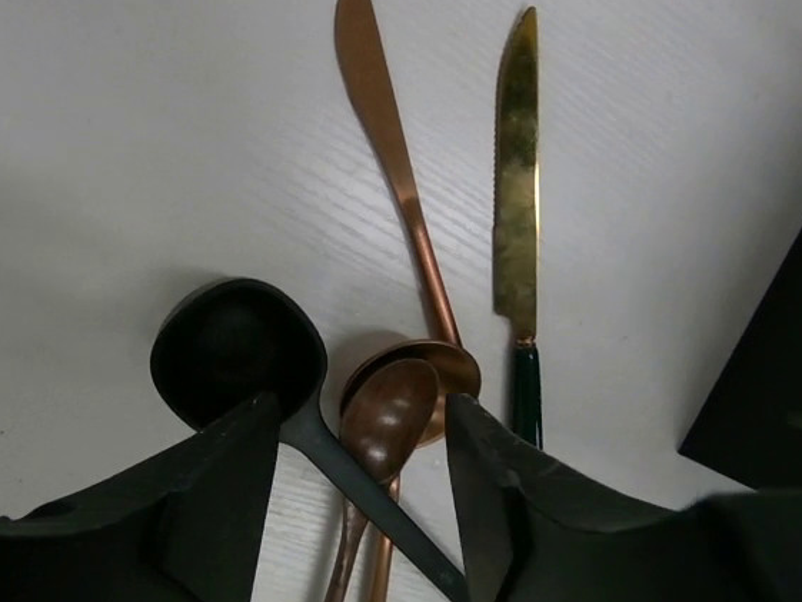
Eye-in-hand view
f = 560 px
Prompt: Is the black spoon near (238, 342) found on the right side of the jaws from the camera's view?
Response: No

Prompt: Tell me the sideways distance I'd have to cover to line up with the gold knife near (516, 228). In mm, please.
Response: Right: 55 mm

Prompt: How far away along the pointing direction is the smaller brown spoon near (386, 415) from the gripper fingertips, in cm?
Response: Roughly 1.3 cm

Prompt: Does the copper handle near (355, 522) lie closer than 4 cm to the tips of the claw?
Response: No

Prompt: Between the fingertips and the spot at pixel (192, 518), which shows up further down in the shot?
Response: The spot at pixel (192, 518)

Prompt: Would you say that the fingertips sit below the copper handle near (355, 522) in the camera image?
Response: No

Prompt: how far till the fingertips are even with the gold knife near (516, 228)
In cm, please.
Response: Roughly 7.7 cm

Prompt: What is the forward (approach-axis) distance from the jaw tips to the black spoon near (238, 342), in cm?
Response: Roughly 2.0 cm

